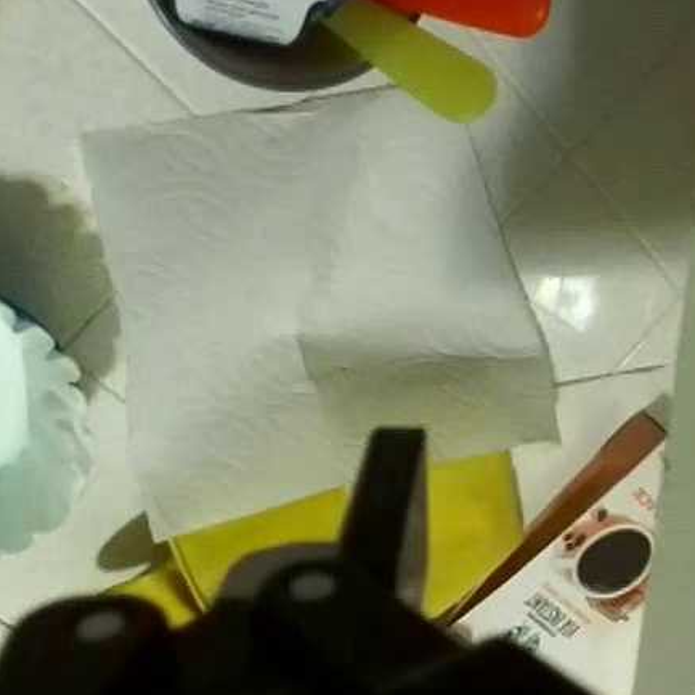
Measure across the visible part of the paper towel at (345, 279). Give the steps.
True size ≈ 17.5 cm
Opposite edges: (124, 336), (500, 240)
Apparent size = √((500 − 124)² + (336 − 240)²) = 388 px
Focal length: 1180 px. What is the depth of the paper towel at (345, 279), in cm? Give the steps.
Depth = focal length × true size / apparent size = 1180 × 17.5 / 388 = 53.2 cm
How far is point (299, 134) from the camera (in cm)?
48.8
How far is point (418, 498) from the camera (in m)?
0.14
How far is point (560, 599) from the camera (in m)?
0.63
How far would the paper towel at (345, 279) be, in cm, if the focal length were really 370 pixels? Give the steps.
Depth = focal length × true size / apparent size = 370 × 17.5 / 388 = 16.7 cm
